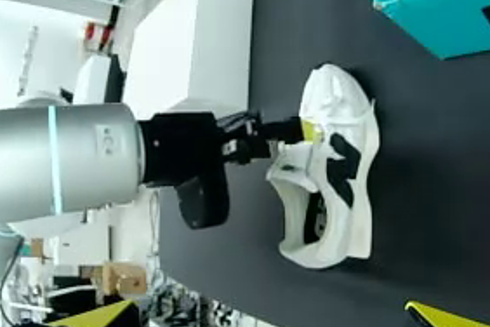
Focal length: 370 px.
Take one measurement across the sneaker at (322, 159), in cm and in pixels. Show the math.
Real span ≈ 28.0 cm
Edge pixels: (315, 268), (329, 65)
Span in the image = √((329 − 315)² + (268 − 65)²) = 203 px
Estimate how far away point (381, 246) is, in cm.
48.0
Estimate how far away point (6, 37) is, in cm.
364.6
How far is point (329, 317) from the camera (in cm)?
53.5
